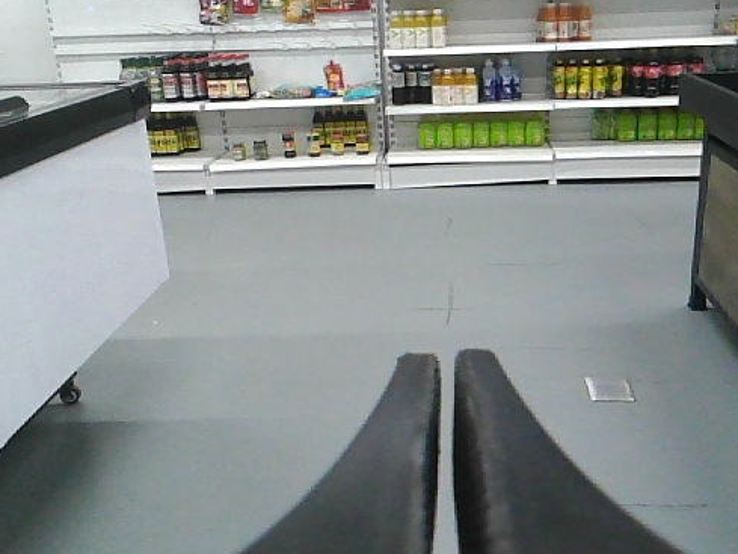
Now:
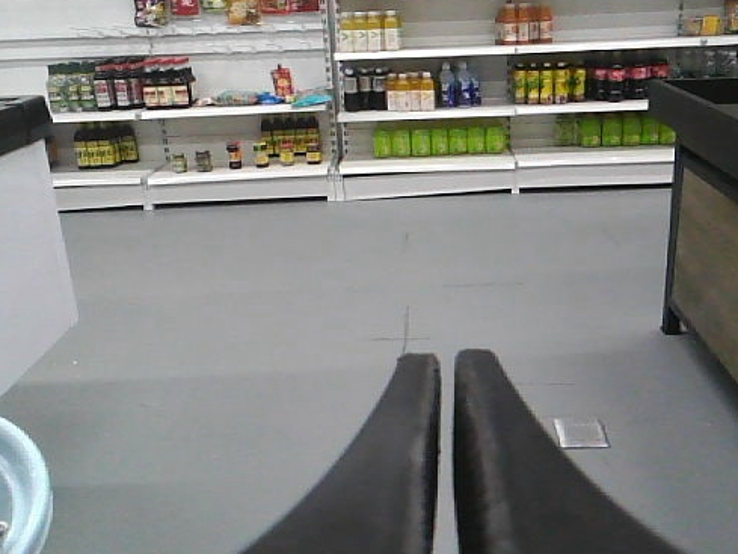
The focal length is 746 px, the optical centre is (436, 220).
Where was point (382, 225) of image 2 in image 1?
[427, 211]
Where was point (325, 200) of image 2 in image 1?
[372, 187]
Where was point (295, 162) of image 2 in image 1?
[344, 152]
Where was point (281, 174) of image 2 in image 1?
[332, 163]
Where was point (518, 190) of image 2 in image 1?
[555, 181]
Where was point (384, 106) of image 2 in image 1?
[429, 100]
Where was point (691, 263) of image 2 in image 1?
[716, 241]
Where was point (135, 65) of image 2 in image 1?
[199, 60]
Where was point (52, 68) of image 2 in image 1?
[124, 62]
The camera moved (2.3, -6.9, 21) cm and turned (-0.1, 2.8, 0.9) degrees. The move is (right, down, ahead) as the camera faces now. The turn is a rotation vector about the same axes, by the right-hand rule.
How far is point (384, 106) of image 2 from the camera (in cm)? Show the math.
Same point in image 1: (429, 100)
Lens distortion: small
With the camera's turn undone = (429, 100) rotated by (0.1, -2.8, -0.9) degrees = (391, 99)
Parallax in x = 391 − 384 = 7 px, too small to triangulate
Estimated depth ≈ 380.3 cm
